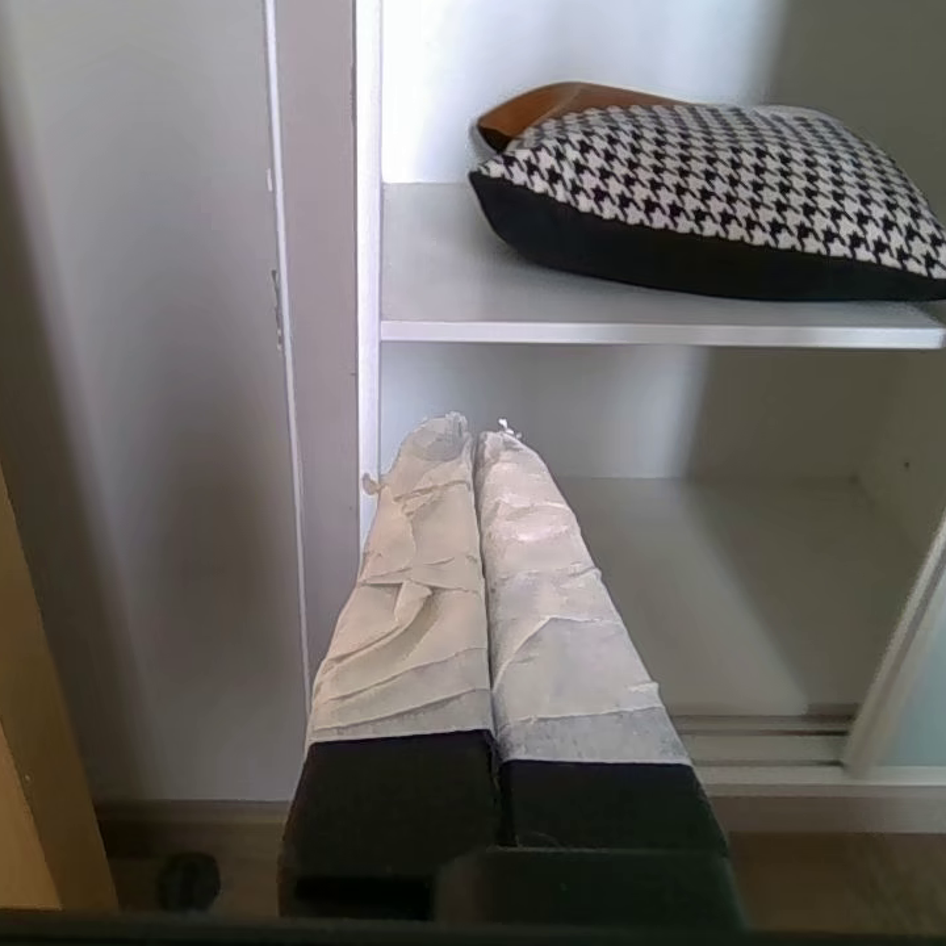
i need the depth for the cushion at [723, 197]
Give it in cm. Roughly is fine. 71 cm, roughly.
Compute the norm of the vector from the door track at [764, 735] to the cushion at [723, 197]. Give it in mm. The distance is about 566 mm.
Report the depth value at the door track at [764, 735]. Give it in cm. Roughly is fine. Looks like 92 cm.
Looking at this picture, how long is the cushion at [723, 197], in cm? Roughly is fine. 38 cm.
